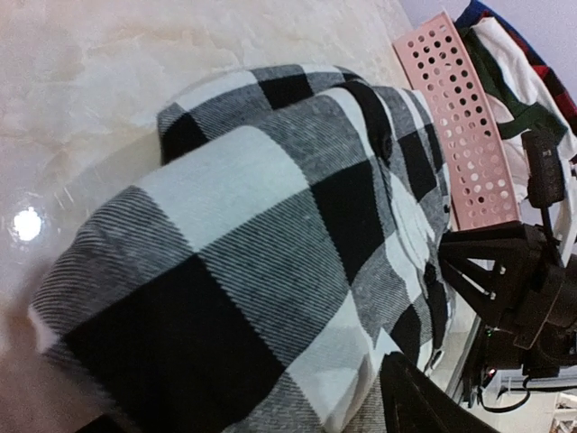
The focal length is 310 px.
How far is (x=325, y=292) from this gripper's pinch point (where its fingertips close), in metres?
0.03

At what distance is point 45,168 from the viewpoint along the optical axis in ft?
0.25

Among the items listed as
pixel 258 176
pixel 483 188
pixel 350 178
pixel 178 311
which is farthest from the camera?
pixel 483 188

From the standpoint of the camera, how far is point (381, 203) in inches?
4.76

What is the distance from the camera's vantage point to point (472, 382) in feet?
1.01

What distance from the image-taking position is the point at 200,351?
6.3 centimetres

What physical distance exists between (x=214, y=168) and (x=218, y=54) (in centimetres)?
8.9

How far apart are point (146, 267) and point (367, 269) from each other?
7.6 centimetres

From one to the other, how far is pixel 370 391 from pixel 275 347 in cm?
4.9

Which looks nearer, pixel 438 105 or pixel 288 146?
pixel 288 146

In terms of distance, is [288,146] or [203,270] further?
[288,146]

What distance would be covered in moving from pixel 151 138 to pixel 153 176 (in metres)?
0.04

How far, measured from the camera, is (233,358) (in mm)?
67

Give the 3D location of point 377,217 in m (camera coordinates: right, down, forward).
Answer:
(0.036, 0.002, 0.117)

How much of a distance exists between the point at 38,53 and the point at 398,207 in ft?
0.53

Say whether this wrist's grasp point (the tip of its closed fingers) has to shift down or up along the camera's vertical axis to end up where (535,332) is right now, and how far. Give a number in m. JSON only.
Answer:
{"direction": "down", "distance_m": 0.029}

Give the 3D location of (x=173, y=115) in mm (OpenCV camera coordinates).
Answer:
(-43, -36, 107)

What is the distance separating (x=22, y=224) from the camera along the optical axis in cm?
6.8

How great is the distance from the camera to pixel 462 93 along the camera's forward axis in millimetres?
295

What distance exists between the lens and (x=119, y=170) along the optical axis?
9.4cm

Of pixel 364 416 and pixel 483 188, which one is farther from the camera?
pixel 483 188

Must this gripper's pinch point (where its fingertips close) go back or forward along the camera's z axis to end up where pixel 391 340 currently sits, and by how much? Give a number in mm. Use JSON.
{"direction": "forward", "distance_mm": 20}

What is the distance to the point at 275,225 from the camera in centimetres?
8.2

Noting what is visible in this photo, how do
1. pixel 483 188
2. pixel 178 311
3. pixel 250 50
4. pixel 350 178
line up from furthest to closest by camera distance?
pixel 483 188, pixel 250 50, pixel 350 178, pixel 178 311

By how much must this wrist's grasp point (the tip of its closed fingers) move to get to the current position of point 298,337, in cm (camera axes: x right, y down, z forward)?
(0.3, -1.8, -1.2)

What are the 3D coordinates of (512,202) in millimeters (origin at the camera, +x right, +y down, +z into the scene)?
(266, -11, 294)
